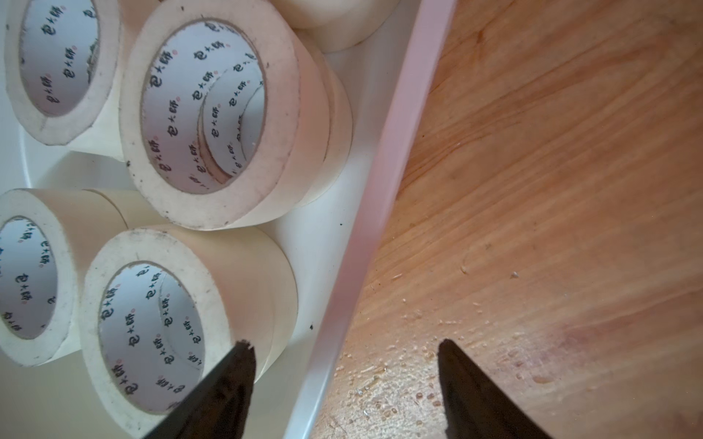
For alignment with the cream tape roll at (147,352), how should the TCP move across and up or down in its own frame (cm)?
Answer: Left: 12.2 cm, down: 5.0 cm.
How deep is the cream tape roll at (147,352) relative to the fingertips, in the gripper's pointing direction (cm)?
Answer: 3.7 cm.
